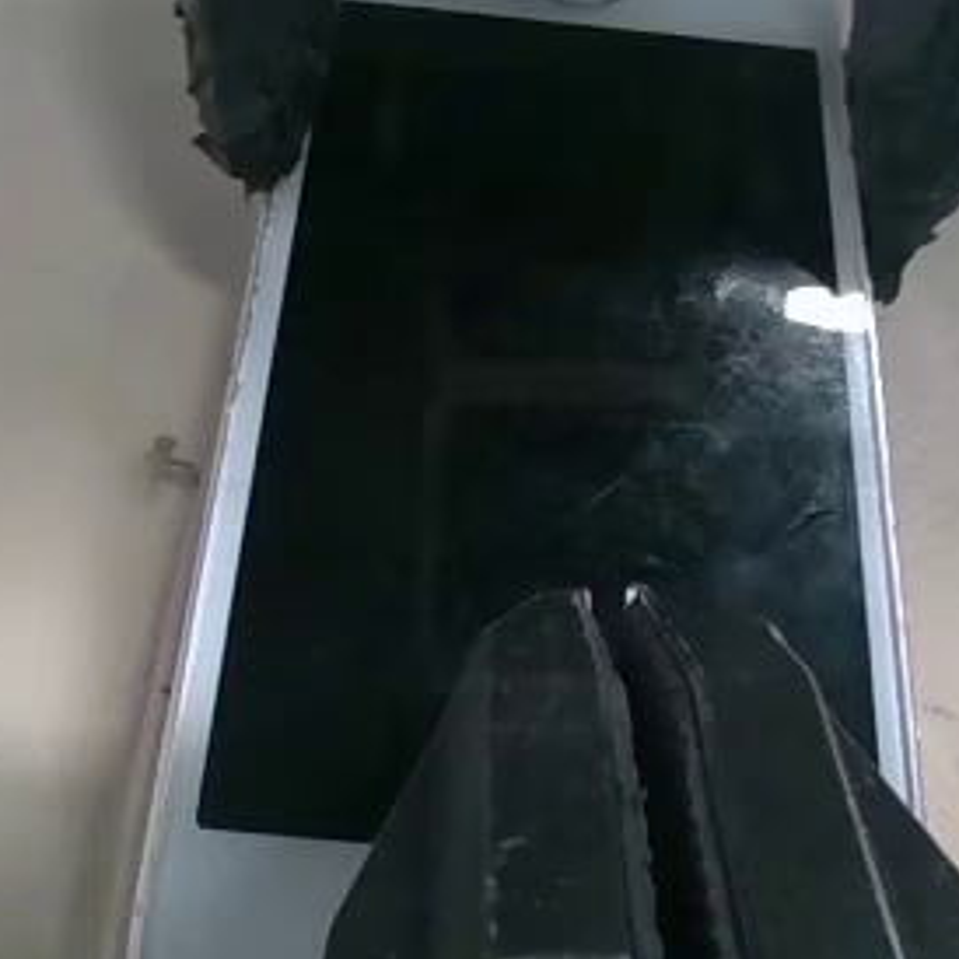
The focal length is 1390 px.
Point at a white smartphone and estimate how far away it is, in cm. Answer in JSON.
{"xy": [561, 344], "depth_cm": 12.1}
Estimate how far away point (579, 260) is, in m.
0.126
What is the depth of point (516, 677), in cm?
8.1
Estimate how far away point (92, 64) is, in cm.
14.7
